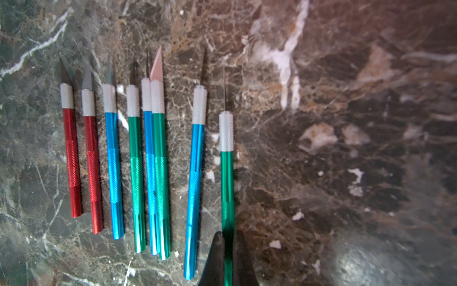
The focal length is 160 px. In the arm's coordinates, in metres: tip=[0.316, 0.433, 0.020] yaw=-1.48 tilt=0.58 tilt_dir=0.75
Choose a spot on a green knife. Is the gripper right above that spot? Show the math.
Green knife: at (226, 173)
Where the gripper would land: (230, 234)
Error right in the image ≈ 0.000 m
Error up in the image ≈ 0.036 m
Image right, in the arm's axes = (cos(yaw), sin(yaw)) = (cos(-1.48), sin(-1.48)) = (0.091, -0.996)
Image up, in the arm's axes = (-sin(yaw), cos(yaw)) = (0.996, 0.091)
Move = error right × image right + error up × image up = 0.000 × (0.091, -0.996) + 0.036 × (0.996, 0.091) = (0.036, 0.003) m
Target = tip + move = (0.316, 0.433) + (0.036, 0.003) = (0.352, 0.436) m
Distance to move = √(0.036² + 0.003²) = 0.036 m
Lined up (within 0.02 m)? 0.036 ≥ 0.02, so no
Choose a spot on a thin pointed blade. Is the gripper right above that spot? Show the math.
Thin pointed blade: at (158, 64)
Where the gripper would land: (230, 234)
Error right in the image ≈ -0.051 m
Error up in the image ≈ 0.102 m
Image right, in the arm's axes = (cos(yaw), sin(yaw)) = (cos(-1.48), sin(-1.48)) = (0.091, -0.996)
Image up, in the arm's axes = (-sin(yaw), cos(yaw)) = (0.996, 0.091)
Move = error right × image right + error up × image up = -0.051 × (0.091, -0.996) + 0.102 × (0.996, 0.091) = (0.097, 0.060) m
Target = tip + move = (0.316, 0.433) + (0.097, 0.060) = (0.413, 0.493) m
Distance to move = √(0.097² + 0.060²) = 0.114 m
Lined up (within 0.02 m)? 0.114 ≥ 0.02, so no
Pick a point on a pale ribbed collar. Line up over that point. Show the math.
Pale ribbed collar: at (199, 104)
Where the gripper would land: (230, 234)
Error right in the image ≈ -0.016 m
Error up in the image ≈ 0.074 m
Image right, in the arm's axes = (cos(yaw), sin(yaw)) = (cos(-1.48), sin(-1.48)) = (0.091, -0.996)
Image up, in the arm's axes = (-sin(yaw), cos(yaw)) = (0.996, 0.091)
Move = error right × image right + error up × image up = -0.016 × (0.091, -0.996) + 0.074 × (0.996, 0.091) = (0.072, 0.023) m
Target = tip + move = (0.316, 0.433) + (0.072, 0.023) = (0.388, 0.456) m
Distance to move = √(0.072² + 0.023²) = 0.076 m
Lined up already (within 0.02 m)? 0.076 ≥ 0.02, so no
